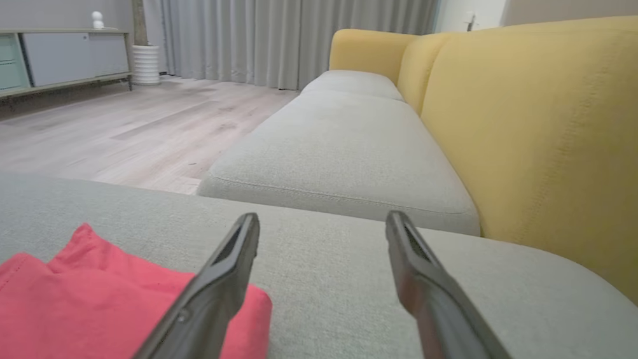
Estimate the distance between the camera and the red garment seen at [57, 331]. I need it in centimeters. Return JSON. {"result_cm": 17.6}
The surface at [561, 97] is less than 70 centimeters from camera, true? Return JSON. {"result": true}
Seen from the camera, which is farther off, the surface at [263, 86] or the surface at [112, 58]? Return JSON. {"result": "surface at [263, 86]"}
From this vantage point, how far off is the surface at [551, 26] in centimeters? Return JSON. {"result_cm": 60.8}
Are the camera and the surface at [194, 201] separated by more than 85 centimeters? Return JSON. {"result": false}
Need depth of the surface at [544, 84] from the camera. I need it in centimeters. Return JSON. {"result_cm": 50.4}
